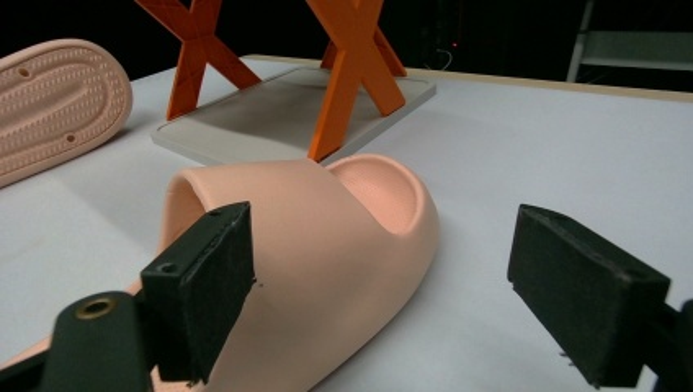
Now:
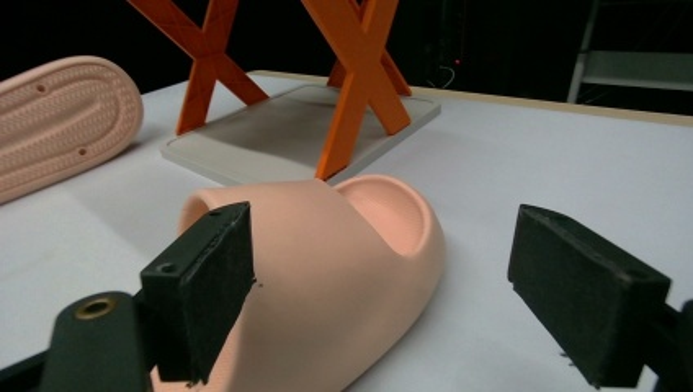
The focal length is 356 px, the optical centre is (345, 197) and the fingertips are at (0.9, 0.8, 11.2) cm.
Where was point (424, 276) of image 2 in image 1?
[416, 255]
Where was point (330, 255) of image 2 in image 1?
[321, 235]
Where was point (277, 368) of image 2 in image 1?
[268, 353]
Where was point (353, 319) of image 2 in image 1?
[345, 300]
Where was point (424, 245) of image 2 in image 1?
[416, 224]
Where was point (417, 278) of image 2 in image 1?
[410, 257]
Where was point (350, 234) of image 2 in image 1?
[342, 215]
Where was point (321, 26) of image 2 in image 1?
[309, 1]
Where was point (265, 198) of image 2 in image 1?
[257, 180]
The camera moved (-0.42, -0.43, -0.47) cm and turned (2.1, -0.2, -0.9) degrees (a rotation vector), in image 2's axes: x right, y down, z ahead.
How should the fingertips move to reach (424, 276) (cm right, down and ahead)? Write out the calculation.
Match in image 1: (416, 255)
Lens distortion: small
Without the rotation = (416, 255) rotated by (-2.1, 0.2, 0.9) degrees = (417, 270)
Shift in x = 417 - 424 = -7 px, too small to triangulate
Estimated depth ≈ 17.7 cm
Right of the camera = (x - centre x) * depth / focal length = (424 - 345) * 17.7 / 356 = 3.9 cm
Down from the camera = (y - centre y) * depth / focal length = (276 - 197) * 17.7 / 356 = 3.9 cm
Offset = (right, down, depth) - fingertips = (3.9, 3.9, 17.7) - (0.9, 0.8, 11.2) = (3.0, 3.1, 6.5) cm
Is that point where the fingertips would close? no
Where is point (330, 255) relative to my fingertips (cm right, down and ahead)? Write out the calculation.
Match in image 1: (321, 235)
Lens distortion: small
Without the rotation = (321, 235) rotated by (-2.1, 0.2, 0.9) degrees = (321, 248)
Shift in x = 321 - 330 = -9 px, too small to triangulate
Estimated depth ≈ 15.1 cm
Right of the camera = (x - centre x) * depth / focal length = (330 - 345) * 15.1 / 356 = -0.6 cm
Down from the camera = (y - centre y) * depth / focal length = (255 - 197) * 15.1 / 356 = 2.5 cm
Offset = (right, down, depth) - fingertips = (-0.6, 2.5, 15.1) - (0.9, 0.8, 11.2) = (-1.5, 1.7, 3.9) cm
Is that point where the fingertips would close? no
